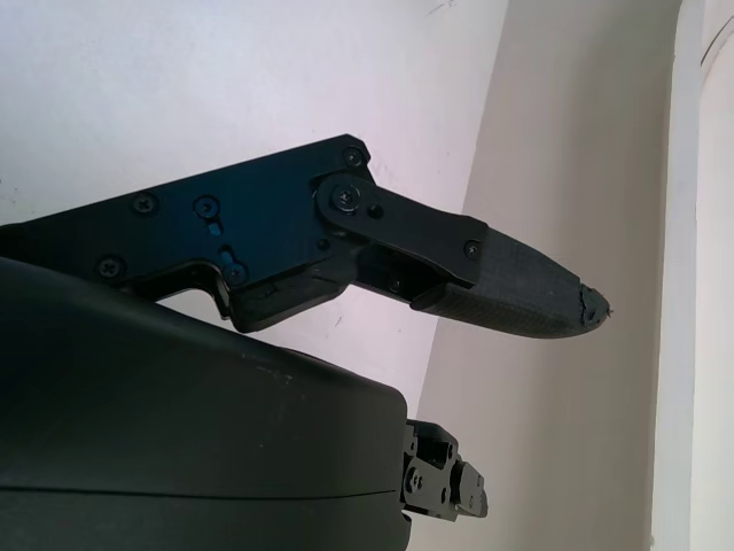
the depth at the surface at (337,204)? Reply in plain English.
8.0 cm or so.

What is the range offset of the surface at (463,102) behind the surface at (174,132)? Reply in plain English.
It's 31.8 cm farther away.

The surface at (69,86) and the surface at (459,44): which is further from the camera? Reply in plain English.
The surface at (459,44), it's more distant.

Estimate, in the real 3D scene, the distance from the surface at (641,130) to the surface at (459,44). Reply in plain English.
Just about 25.5 cm.

